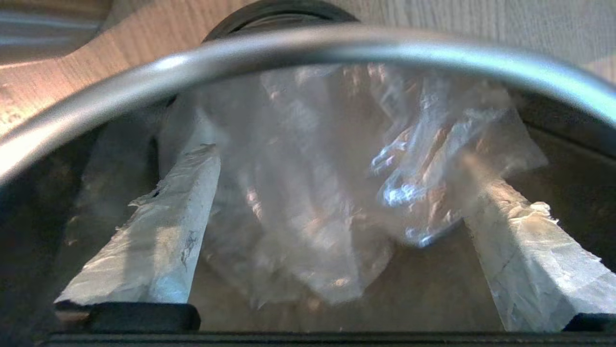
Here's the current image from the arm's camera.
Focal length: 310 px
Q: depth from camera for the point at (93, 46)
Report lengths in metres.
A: 0.317
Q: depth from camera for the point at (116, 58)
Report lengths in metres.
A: 0.324
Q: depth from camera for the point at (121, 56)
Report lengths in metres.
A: 0.324
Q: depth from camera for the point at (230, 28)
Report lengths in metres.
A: 0.304
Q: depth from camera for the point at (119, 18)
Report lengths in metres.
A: 0.308
